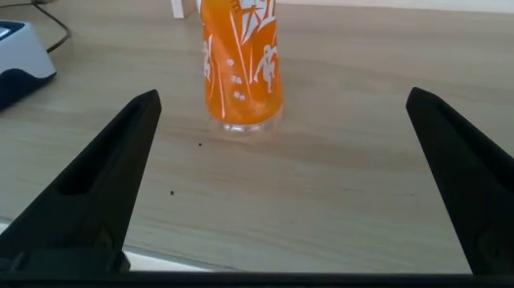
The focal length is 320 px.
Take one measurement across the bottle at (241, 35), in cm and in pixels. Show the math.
Actual size ≈ 5.4 cm
Edges: (204, 37), (276, 34)
Size in pixels = sqrt((276 - 204)^2 + (37 - 34)^2) = 72 px
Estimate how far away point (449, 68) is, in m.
0.385
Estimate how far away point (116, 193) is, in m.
0.084
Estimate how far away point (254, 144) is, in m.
0.285
